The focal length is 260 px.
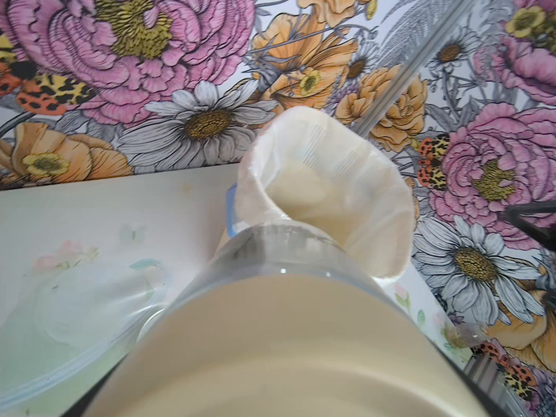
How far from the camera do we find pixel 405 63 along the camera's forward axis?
74.9 centimetres

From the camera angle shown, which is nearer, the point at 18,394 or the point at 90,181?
the point at 18,394

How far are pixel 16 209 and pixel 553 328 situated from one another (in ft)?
3.793

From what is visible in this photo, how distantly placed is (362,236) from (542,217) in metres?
0.226

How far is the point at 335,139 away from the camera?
18.52 inches

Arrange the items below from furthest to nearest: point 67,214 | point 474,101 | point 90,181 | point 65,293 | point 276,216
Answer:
point 474,101, point 90,181, point 67,214, point 65,293, point 276,216

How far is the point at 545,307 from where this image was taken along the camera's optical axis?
642 millimetres

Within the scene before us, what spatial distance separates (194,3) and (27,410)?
1.769 ft

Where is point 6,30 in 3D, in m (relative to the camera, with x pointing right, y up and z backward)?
(-0.304, 0.187, -0.300)

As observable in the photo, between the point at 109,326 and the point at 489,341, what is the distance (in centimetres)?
95.0

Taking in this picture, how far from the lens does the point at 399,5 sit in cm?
56.4

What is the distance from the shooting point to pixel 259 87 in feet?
1.830

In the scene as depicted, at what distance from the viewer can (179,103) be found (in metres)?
0.491

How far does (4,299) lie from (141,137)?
30.2 centimetres

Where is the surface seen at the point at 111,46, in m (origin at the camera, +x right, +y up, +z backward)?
(-0.227, 0.209, -0.362)

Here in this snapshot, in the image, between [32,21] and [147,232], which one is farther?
[147,232]

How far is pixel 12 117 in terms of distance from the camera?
37.5 cm

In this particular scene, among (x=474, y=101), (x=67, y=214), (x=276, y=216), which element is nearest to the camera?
(x=276, y=216)

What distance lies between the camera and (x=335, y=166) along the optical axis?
501 mm

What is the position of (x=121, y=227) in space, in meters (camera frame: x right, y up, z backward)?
(-0.290, -0.031, -0.504)

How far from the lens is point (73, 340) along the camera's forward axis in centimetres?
39.6

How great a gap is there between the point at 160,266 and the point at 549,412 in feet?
3.334

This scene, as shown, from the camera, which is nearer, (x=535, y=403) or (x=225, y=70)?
(x=225, y=70)
